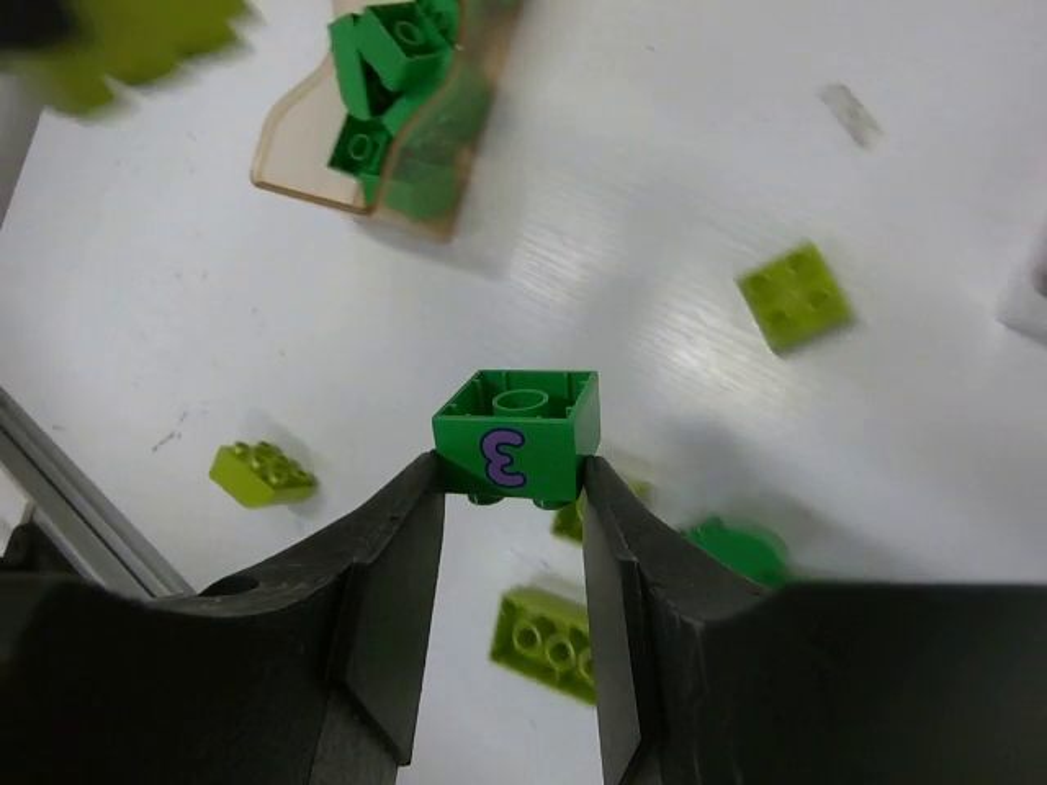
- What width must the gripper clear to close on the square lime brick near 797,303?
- 3.1 cm.
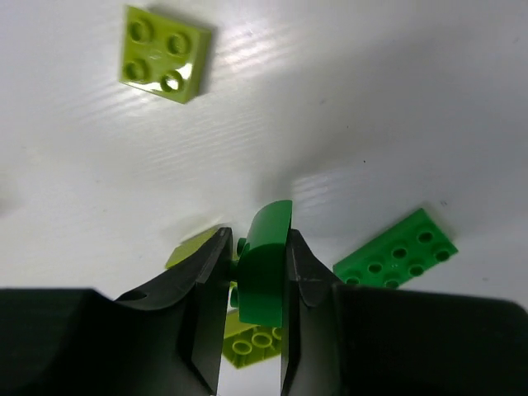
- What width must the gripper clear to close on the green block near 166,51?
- 3.4 cm.
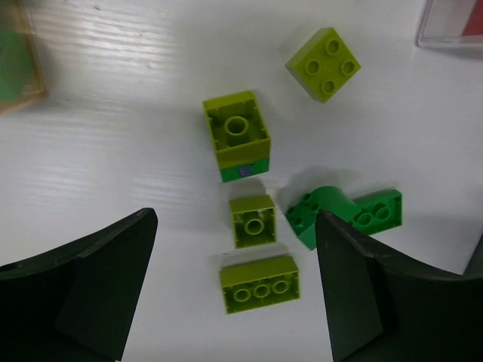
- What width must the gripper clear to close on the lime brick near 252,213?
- 3.1 cm.
